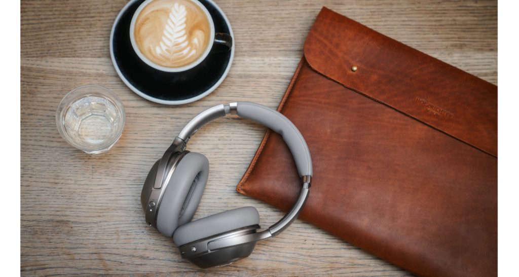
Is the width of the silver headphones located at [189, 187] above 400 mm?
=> No
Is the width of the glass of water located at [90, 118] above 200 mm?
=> No
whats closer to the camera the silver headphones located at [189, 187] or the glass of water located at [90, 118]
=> The silver headphones
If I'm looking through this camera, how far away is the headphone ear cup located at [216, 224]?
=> ~51.2 cm
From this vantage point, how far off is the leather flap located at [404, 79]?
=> ~60.1 cm
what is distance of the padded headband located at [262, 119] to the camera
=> ~56.6 cm
